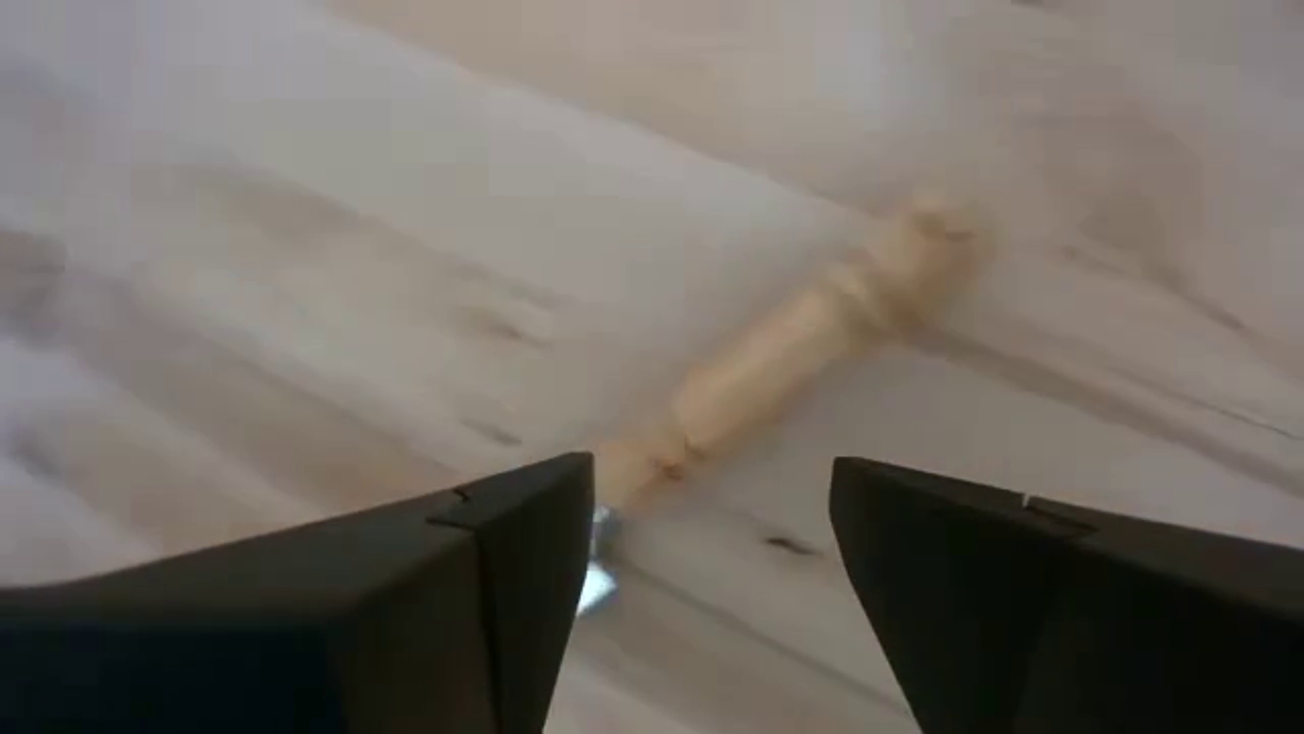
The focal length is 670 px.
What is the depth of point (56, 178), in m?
0.20
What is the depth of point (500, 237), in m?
0.16
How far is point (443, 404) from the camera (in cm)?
17.5
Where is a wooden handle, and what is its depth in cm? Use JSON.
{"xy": [877, 294], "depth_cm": 12.4}
